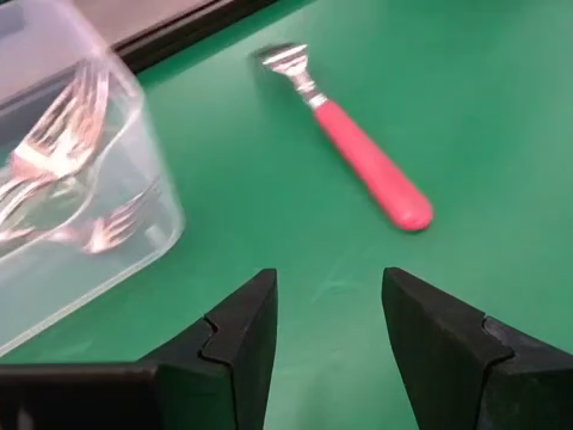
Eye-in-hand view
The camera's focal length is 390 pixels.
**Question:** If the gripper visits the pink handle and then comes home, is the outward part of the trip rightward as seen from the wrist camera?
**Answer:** yes

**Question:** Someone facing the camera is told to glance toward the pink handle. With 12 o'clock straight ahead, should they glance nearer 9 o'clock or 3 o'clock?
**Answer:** 9 o'clock

